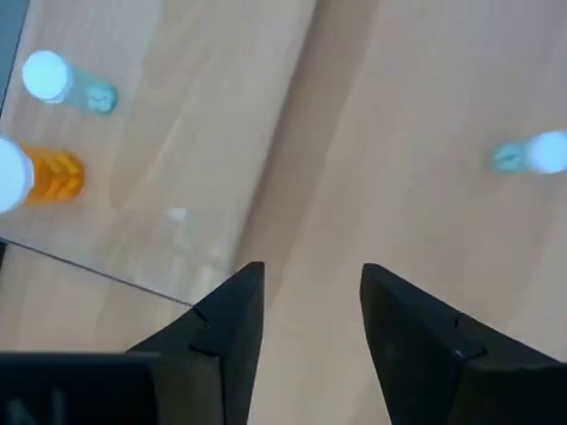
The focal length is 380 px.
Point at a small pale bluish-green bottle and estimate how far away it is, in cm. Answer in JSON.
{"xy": [59, 83], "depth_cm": 21.5}
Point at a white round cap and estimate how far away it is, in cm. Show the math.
Position in the image: (553, 148)
Edge pixels: (553, 131), (553, 172)
Span in the image = 172 − 131 = 41 px
Real span ≈ 2.7 cm
Depth = focal length × real span ÷ span in the image = 380 × 2.7 ÷ 41 = 25.0 cm
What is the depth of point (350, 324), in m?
0.32
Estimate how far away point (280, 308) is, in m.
0.33
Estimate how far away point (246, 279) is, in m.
0.09
